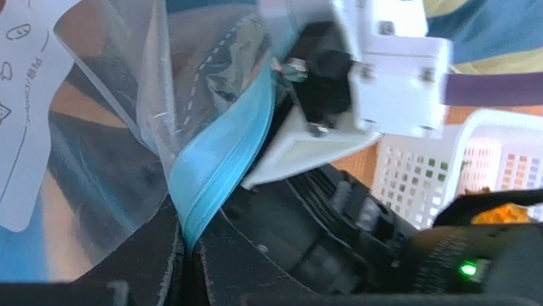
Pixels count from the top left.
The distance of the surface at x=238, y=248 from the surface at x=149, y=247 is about 16 millimetres.
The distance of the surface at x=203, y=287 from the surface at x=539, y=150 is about 740 millimetres.
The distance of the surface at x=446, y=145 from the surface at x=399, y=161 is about 61 millimetres.
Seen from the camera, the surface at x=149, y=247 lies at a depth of 94 millimetres.
